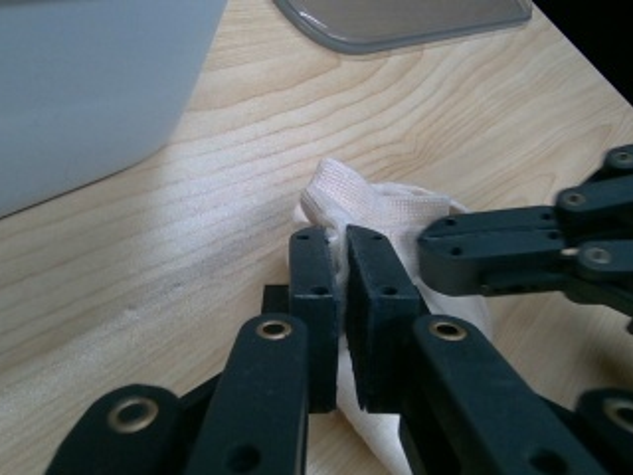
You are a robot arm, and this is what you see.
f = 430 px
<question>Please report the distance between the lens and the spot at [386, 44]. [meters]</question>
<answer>0.26 m</answer>
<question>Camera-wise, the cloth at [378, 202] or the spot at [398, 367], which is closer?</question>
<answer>The spot at [398, 367]</answer>
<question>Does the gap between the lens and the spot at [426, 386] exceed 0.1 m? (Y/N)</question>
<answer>N</answer>
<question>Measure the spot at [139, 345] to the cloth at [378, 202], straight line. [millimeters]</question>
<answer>92 mm</answer>
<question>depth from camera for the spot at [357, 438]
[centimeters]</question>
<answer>13 cm</answer>
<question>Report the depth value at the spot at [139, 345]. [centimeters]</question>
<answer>12 cm</answer>
